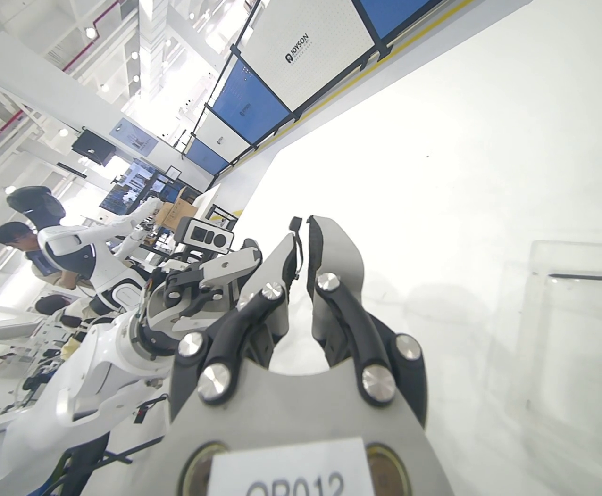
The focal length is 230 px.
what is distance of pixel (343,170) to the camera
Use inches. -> 14.8 inches
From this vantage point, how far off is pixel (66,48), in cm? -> 328.2 centimetres
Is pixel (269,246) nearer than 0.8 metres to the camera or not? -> yes
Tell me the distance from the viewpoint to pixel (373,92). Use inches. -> 66.5 inches
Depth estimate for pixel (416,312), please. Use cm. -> 18.6 centimetres
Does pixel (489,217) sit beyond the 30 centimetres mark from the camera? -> no
